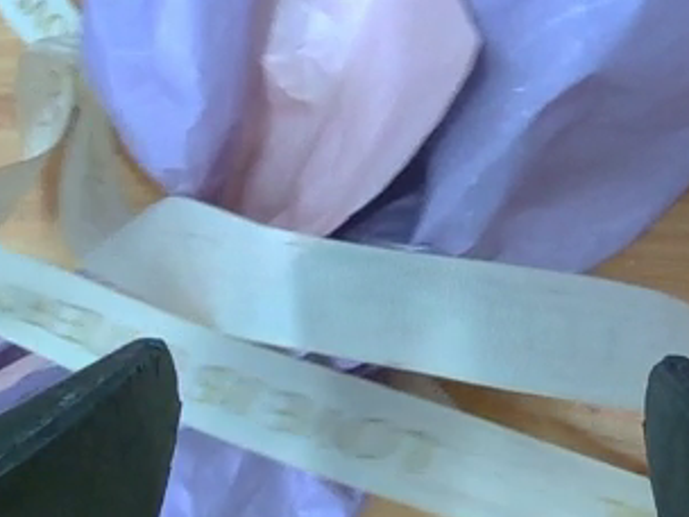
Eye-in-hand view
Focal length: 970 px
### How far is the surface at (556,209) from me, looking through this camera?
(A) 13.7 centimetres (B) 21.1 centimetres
(B) 21.1 centimetres

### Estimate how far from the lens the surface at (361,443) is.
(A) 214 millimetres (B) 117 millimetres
(A) 214 millimetres

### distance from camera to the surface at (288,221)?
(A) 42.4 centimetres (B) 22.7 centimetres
(B) 22.7 centimetres

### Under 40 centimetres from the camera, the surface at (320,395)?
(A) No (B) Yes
(B) Yes

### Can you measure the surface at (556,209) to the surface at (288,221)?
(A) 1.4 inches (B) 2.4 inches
(B) 2.4 inches

